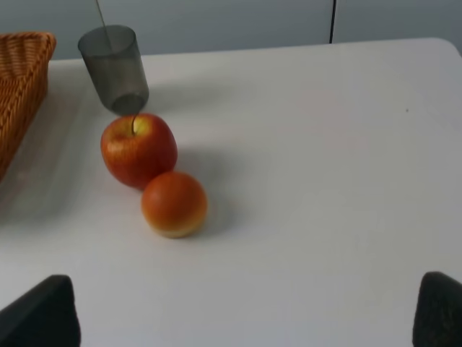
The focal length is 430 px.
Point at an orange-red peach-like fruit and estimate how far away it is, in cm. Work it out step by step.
Location: (174, 203)
Edges: (160, 175), (189, 234)
Size in pixels = sqrt((189 - 160)^2 + (234 - 175)^2) = 66 px
Actual size: about 6.6 cm
Distance from the camera = focal length * actual size / size in pixels = 430 * 6.6 / 66 = 43.0 cm
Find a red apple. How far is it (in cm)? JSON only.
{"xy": [138, 150], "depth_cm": 43.4}
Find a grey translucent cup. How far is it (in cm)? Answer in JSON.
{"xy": [112, 69], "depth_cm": 51.8}
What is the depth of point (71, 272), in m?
0.423
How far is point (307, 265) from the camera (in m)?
0.405
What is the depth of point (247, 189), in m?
0.472
